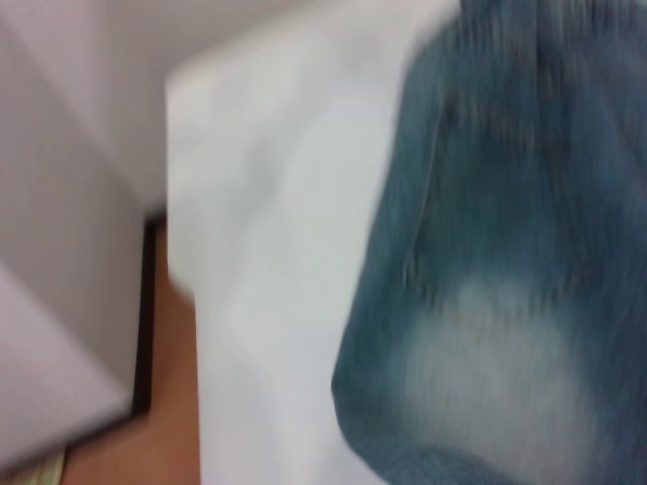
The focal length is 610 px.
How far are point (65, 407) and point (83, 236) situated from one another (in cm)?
42.7

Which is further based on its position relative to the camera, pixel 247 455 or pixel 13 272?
pixel 13 272

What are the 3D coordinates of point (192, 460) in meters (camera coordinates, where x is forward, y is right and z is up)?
(1.368, -0.305, -0.480)

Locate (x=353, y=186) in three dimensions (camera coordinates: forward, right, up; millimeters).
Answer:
(526, 20, 50)

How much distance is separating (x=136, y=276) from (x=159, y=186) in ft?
0.918

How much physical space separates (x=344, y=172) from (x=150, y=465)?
1.109 m

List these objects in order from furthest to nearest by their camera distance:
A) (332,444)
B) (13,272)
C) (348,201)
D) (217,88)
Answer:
1. (13,272)
2. (217,88)
3. (348,201)
4. (332,444)

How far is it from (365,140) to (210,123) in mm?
244

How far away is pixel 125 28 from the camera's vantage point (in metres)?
1.479

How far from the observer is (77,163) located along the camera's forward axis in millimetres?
1710

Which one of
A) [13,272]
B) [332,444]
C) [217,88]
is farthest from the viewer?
[13,272]

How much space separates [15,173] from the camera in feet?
4.545

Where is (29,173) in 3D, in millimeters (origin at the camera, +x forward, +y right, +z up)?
(1446, -702, 166)

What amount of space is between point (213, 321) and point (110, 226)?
141.4cm

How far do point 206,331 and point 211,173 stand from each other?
23.0 cm

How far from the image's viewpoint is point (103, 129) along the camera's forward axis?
5.325ft

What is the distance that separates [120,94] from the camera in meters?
1.576

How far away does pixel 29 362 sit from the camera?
1331mm

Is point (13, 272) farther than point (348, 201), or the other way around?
point (13, 272)

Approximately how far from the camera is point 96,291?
5.087 feet

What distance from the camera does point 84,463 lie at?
1.476m

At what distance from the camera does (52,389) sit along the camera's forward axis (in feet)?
4.553

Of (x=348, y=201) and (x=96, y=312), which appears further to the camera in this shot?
(x=96, y=312)
